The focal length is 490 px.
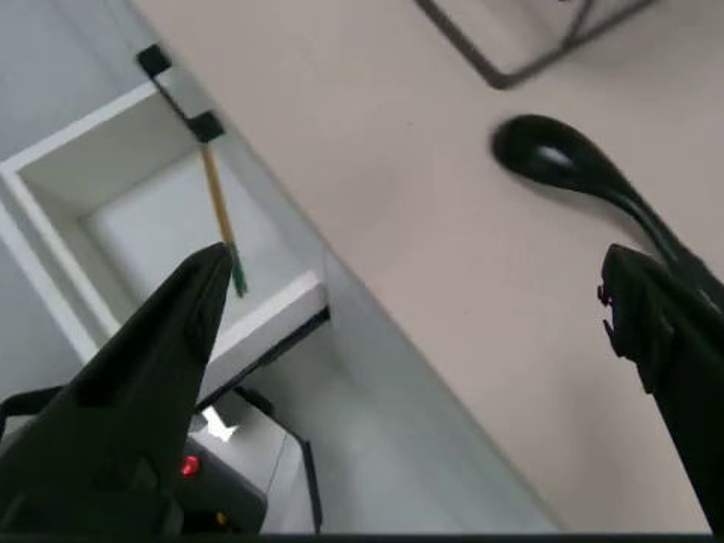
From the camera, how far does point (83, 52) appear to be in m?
1.165

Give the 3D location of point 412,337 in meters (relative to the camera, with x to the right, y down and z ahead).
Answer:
(0.025, 0.033, 0.240)

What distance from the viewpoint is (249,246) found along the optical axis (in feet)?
2.265

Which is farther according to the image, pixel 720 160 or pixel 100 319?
pixel 100 319

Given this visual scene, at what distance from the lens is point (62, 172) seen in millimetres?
609

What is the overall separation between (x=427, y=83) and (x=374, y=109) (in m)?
0.037

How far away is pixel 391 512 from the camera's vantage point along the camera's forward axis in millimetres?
908

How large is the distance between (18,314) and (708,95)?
120.8 centimetres

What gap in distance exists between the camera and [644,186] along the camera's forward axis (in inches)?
10.88

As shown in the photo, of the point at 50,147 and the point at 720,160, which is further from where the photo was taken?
the point at 50,147

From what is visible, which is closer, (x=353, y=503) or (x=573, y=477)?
(x=573, y=477)

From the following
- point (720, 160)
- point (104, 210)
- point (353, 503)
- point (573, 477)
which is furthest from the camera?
point (353, 503)

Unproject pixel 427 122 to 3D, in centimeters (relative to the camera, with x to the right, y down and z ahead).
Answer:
(3.7, -8.5, 27.9)

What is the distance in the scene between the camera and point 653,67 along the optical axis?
1.001 feet

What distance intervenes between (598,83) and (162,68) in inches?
14.19

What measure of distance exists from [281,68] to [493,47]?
0.423ft

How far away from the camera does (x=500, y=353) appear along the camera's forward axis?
24.1cm

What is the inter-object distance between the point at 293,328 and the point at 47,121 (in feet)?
2.959

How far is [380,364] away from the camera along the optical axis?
487 millimetres

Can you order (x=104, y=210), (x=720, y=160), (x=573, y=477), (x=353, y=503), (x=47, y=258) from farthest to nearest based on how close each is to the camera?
(x=353, y=503), (x=104, y=210), (x=47, y=258), (x=720, y=160), (x=573, y=477)

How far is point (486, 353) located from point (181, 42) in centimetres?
24.6

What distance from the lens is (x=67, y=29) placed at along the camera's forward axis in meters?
1.181

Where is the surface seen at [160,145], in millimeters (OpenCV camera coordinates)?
(-277, -173, 680)
